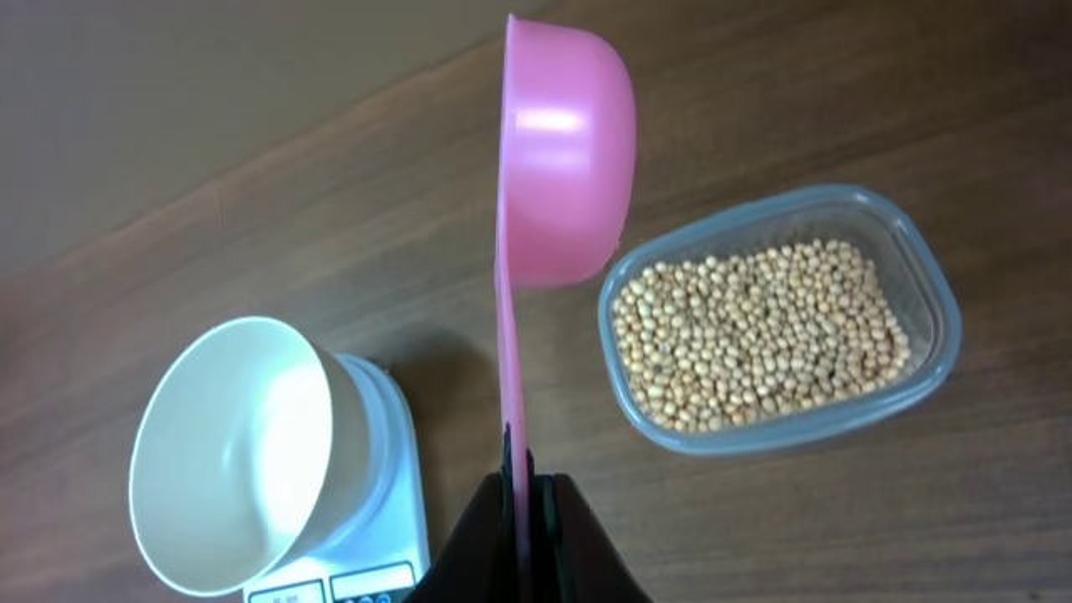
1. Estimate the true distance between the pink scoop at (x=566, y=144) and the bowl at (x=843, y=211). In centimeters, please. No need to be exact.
23 cm
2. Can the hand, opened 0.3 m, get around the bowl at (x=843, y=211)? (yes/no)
Yes
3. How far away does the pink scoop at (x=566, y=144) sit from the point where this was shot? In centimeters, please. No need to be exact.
11 cm
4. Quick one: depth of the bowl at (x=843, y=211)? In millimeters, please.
276 mm
